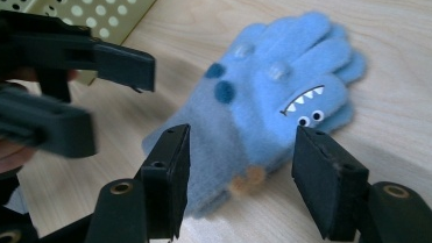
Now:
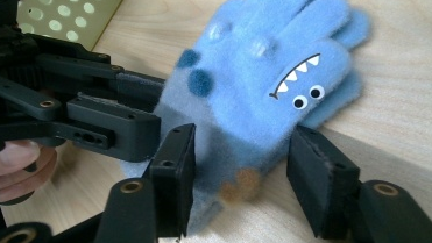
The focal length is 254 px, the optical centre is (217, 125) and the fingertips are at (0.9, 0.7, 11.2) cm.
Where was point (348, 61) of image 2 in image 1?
[345, 94]
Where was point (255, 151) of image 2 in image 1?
[264, 153]
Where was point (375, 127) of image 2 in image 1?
[359, 147]
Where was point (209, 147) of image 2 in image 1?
[225, 146]
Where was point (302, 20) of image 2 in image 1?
[313, 54]
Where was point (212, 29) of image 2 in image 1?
[238, 49]
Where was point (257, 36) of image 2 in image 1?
[276, 62]
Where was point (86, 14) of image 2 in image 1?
[119, 15]
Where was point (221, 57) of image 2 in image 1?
[244, 74]
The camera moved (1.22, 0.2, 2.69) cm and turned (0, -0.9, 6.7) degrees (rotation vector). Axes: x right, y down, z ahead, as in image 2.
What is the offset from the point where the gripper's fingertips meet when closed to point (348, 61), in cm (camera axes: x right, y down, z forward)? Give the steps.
Same point in image 1: (345, 94)
Lens distortion: small
With the camera's turn undone = (345, 94) rotated by (0, 0.9, -6.7) degrees = (345, 79)
Disparity in y = 79 - 61 = 18 px
Pixels from centre = 79 - 125 = -46 px
Depth = (focal length * move down - pixels from centre * move ahead) / disparity = (254 * 0.2 - (-46) * 2.69) / 18 = (50.8 - (-123.74)) / 18 = 174.54 / 18 = 9.7 cm
Right of the camera = (x - centre x) * depth / focal length = (348 - 217) * 9.7 / 254 = 5.0 cm
Down from the camera = (y - centre y) * depth / focal length = (61 - 125) * 9.7 / 254 = -2.4 cm
From the fingertips = (right, down, depth) - fingertips = (5.0, -2.4, 9.7) - (0.9, 0.7, 11.2) = (4.1, -3.1, -1.5) cm
Would the fingertips close on that exact spot? no
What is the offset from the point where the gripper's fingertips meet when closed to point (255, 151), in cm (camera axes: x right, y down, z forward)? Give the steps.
Same point in image 1: (264, 153)
Lens distortion: small
With the camera's turn undone = (264, 153) rotated by (0, 0.9, -6.7) degrees = (271, 147)
Disparity in x = 271 - 255 = 16 px
Pixels from centre = 271 - 217 = 54 px
Depth = (focal length * move right - pixels from centre * move ahead) / disparity = (254 * 1.22 - 54 * 2.69) / 16 = (309.88 - 145.26) / 16 = 164.62 / 16 = 10.3 cm
Right of the camera = (x - centre x) * depth / focal length = (255 - 217) * 10.3 / 254 = 1.5 cm
Down from the camera = (y - centre y) * depth / focal length = (151 - 125) * 10.3 / 254 = 1.1 cm
From the fingertips = (right, down, depth) - fingertips = (1.5, 1.1, 10.3) - (0.9, 0.7, 11.2) = (0.6, 0.4, -0.9) cm
Would the fingertips close on that exact spot? yes
